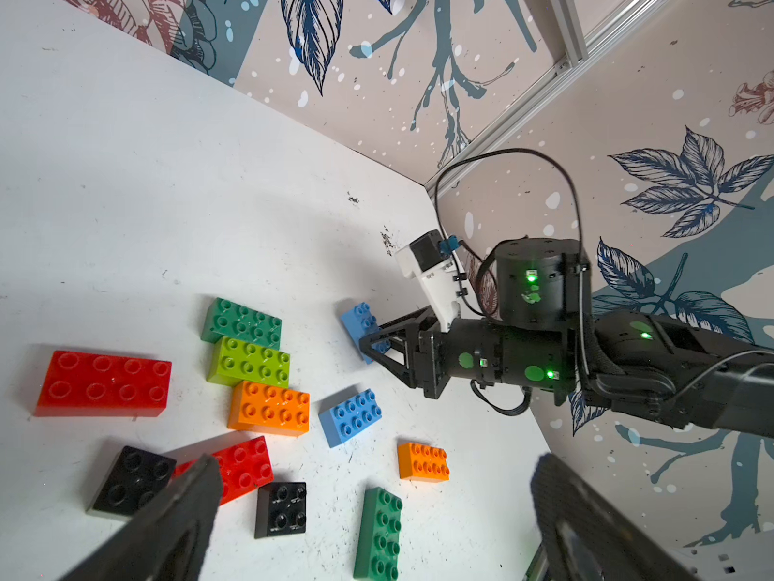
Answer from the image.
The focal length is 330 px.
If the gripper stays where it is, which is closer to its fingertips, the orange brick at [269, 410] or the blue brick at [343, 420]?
orange brick
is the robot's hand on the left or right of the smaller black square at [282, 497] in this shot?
right
